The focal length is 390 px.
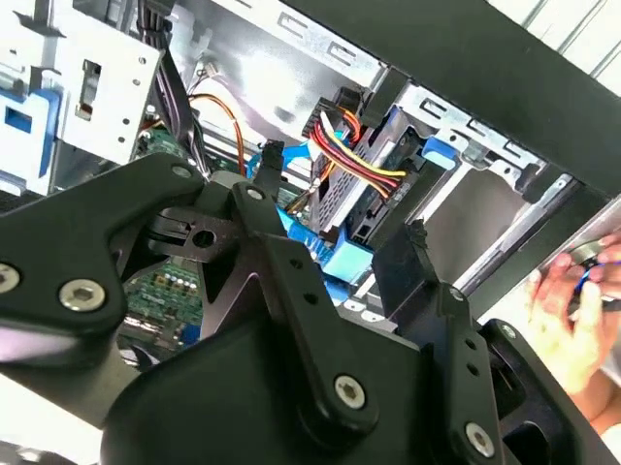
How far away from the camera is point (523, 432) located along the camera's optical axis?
93 mm

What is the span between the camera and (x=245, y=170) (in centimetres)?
31.8

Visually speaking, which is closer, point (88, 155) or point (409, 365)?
point (409, 365)

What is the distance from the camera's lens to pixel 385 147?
0.200 m

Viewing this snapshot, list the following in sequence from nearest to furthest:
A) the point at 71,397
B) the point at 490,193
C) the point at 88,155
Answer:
the point at 71,397 < the point at 88,155 < the point at 490,193

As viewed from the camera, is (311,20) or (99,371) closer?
(99,371)

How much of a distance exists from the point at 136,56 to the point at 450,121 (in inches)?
5.47

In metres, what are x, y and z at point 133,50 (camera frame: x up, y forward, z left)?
(0.076, 0.161, 0.074)

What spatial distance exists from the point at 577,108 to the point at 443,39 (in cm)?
6.8

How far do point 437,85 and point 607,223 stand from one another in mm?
362

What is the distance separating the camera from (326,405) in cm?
5.9

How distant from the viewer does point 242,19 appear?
296 millimetres

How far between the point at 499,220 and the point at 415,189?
0.238ft

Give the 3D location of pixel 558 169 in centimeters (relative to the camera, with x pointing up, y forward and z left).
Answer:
(2.9, 18.1, -11.9)

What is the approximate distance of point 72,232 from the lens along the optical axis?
69 millimetres

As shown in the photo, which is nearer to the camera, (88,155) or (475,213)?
(88,155)

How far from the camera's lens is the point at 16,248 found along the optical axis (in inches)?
2.44

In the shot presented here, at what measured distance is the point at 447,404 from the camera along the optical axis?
0.073 meters

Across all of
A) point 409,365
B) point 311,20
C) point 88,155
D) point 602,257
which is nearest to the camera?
point 409,365

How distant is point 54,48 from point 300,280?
6.22 inches

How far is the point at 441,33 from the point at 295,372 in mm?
139

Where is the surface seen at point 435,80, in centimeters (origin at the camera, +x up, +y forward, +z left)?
(6.1, 15.7, -5.2)

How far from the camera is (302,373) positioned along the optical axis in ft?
0.213
